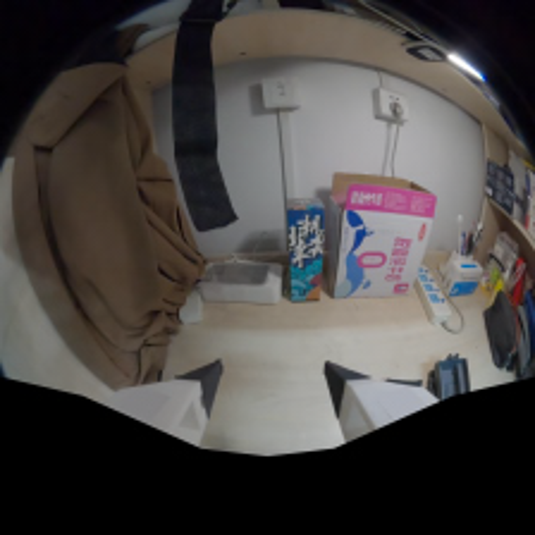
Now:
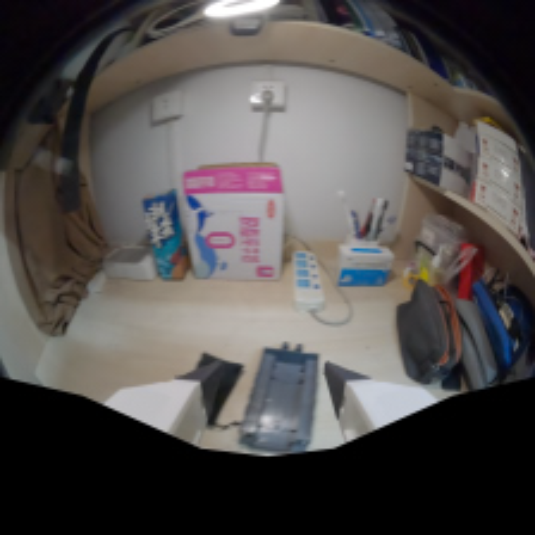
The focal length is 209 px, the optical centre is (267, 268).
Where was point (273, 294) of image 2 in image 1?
[410, 310]
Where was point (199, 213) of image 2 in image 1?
[358, 231]
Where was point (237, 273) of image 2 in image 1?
[376, 290]
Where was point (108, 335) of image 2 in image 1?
[251, 383]
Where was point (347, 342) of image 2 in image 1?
[466, 345]
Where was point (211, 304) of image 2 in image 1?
[364, 327]
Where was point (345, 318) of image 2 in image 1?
[460, 326]
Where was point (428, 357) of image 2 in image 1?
[507, 349]
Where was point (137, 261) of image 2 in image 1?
[261, 282]
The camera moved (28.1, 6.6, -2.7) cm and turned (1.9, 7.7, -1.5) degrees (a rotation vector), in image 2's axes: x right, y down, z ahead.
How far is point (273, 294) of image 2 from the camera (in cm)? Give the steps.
Same point in image 1: (410, 310)
Lens distortion: too large to triangulate
Depth: about 49.2 cm
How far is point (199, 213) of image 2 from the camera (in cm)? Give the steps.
Same point in image 1: (358, 231)
Lens distortion: too large to triangulate
Depth: about 43.5 cm
